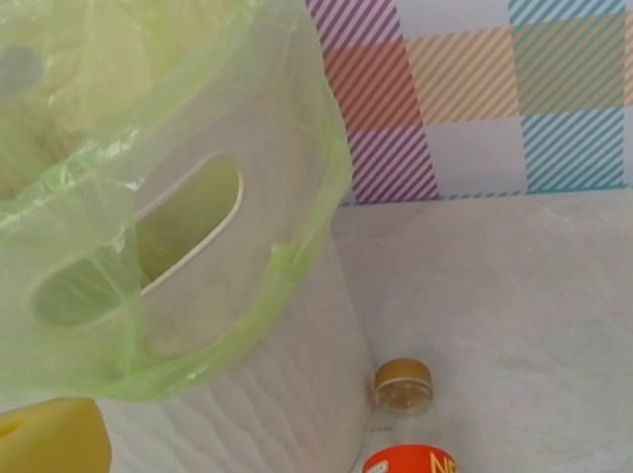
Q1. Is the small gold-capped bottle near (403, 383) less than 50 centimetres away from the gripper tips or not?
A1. Yes

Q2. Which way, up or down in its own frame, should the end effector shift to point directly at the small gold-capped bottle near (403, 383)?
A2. Down

